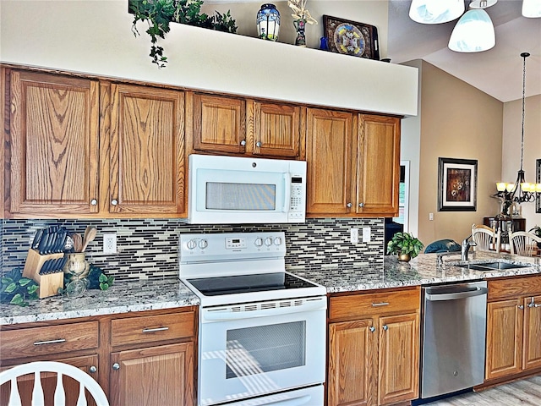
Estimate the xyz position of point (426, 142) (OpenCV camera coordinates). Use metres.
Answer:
(2.47, -0.96, 6.75)

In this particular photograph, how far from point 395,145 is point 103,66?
1.96 meters

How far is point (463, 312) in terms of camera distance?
115 inches

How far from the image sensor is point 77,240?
2.30 metres

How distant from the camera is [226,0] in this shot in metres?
2.68

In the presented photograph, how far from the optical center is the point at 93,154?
86.4 inches

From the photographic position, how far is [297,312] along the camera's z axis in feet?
7.71

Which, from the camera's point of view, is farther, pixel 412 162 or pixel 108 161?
pixel 412 162

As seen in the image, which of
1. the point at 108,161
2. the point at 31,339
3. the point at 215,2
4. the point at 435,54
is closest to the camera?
the point at 31,339

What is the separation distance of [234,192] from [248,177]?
0.12 m

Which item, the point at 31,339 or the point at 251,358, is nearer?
the point at 31,339

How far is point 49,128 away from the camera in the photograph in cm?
210

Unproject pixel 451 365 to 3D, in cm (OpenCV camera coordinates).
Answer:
(124, 112, 292)

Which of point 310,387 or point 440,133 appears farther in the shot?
point 440,133

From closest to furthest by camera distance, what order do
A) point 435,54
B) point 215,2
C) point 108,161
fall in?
point 108,161
point 215,2
point 435,54

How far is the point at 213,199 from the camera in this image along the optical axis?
8.00 feet

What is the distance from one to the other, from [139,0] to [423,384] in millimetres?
2861

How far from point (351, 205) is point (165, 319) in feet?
4.72

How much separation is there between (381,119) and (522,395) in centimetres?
226

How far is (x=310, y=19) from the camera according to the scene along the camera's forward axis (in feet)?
9.11

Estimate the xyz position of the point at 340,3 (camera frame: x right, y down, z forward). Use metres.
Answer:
(0.49, -1.40, 2.99)

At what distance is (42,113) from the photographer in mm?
2082

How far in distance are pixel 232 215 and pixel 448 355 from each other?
1.78 meters
